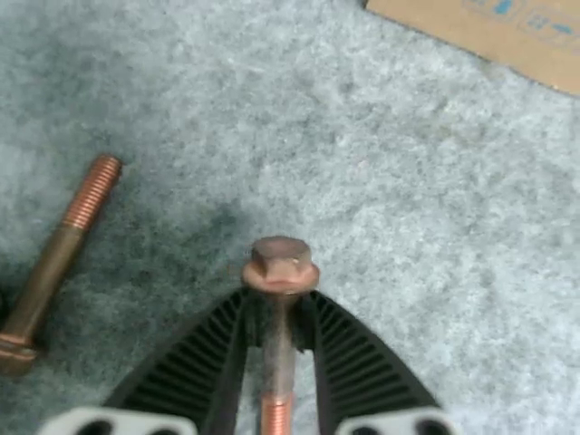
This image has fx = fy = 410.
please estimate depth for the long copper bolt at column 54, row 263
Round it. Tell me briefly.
Approximately 0.13 meters.
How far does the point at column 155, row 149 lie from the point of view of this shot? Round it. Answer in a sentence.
That's 0.15 meters.
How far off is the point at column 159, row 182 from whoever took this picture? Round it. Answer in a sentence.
The point at column 159, row 182 sits about 0.14 meters away.
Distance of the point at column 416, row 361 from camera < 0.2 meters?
yes
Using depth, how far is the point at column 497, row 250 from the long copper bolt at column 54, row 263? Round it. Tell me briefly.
Looks like 0.15 meters.
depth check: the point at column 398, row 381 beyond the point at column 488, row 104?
no
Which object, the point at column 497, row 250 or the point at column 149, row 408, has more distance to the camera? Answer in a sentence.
The point at column 497, row 250 is more distant.
